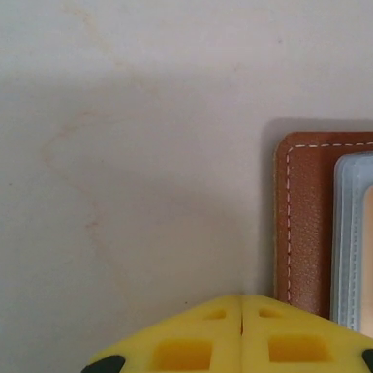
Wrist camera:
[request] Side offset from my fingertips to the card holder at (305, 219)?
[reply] right: 0.013 meters
